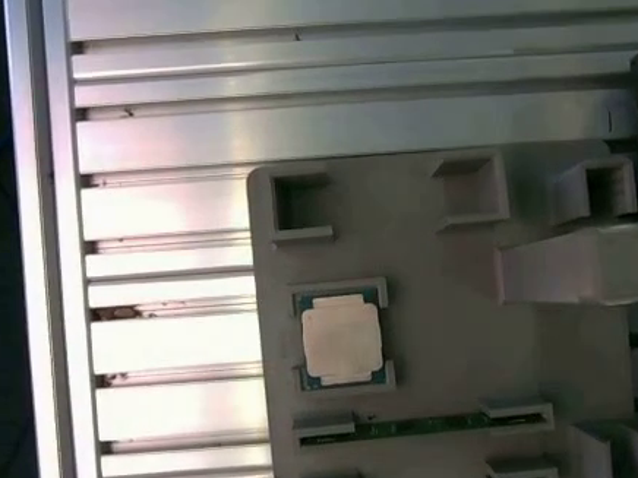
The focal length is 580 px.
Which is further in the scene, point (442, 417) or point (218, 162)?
point (218, 162)

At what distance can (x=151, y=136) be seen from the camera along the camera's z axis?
35.4 centimetres

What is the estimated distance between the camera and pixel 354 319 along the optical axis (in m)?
0.321

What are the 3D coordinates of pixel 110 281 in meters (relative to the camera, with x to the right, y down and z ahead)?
(-0.124, 0.026, 0.349)

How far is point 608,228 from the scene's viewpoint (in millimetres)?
202

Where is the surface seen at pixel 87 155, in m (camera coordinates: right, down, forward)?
(-0.137, -0.049, 0.354)

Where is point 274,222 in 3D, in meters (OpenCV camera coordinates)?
(-0.023, -0.008, 0.304)

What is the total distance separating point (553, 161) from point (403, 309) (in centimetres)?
12.6

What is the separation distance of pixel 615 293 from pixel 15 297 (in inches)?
47.12

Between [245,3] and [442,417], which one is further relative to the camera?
[245,3]

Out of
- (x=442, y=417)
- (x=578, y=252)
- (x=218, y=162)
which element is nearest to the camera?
(x=578, y=252)

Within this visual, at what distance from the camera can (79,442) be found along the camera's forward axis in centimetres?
33.9

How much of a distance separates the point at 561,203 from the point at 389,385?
141 mm

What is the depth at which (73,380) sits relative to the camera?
342 mm

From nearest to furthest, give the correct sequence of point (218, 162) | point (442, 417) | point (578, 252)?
point (578, 252) → point (442, 417) → point (218, 162)

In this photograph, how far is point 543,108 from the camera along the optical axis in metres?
0.349

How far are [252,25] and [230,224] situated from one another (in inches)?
4.72

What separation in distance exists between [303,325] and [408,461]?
0.103m

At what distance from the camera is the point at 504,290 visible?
1.087 ft

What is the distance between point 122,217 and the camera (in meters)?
0.351

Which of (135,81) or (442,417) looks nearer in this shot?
(442,417)

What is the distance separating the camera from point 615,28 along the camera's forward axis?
353mm

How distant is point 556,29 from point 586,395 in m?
0.221
